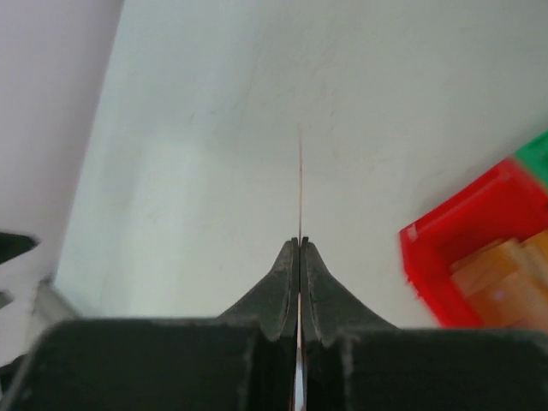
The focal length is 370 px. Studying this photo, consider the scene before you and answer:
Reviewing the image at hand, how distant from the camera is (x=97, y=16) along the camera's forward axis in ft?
2.643

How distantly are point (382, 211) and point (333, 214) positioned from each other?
0.199 feet

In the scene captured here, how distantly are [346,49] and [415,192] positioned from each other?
19.9 cm

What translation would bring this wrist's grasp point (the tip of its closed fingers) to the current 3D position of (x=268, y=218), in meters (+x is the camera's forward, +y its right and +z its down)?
(0.343, -0.017, 0.001)

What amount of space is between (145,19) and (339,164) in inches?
21.27

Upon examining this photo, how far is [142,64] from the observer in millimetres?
719

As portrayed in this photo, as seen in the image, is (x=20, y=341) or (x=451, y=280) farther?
(x=20, y=341)

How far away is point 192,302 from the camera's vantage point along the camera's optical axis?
1.859 feet

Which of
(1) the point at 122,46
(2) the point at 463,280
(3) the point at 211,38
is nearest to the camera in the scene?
(2) the point at 463,280

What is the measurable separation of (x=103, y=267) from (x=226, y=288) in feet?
1.088

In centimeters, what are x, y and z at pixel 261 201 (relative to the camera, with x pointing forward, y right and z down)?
(50.2, -1.6, -0.5)

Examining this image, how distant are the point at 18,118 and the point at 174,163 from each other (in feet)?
1.238

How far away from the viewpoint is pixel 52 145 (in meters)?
0.821

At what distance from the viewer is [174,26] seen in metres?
0.668

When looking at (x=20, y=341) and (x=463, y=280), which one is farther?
(x=20, y=341)

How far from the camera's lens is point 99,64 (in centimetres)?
83.7

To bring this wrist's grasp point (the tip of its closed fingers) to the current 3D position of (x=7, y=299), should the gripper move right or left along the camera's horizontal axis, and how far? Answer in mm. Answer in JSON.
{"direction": "left", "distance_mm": 238}

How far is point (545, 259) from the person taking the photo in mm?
292

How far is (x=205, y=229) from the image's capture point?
1.853ft

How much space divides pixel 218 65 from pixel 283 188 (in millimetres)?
243

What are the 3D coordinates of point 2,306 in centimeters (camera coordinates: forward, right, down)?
(33.2, -23.1, 8.6)

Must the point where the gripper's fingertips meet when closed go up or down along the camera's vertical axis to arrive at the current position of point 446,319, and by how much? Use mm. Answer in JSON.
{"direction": "down", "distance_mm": 72}

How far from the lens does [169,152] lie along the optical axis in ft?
2.090

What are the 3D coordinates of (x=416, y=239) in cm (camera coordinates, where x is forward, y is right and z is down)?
(32.8, 13.1, 3.1)

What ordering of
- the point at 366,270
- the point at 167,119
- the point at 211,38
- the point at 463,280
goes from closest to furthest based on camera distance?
the point at 463,280
the point at 366,270
the point at 211,38
the point at 167,119

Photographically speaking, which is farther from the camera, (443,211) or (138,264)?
(138,264)

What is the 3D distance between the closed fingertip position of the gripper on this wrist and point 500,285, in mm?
250
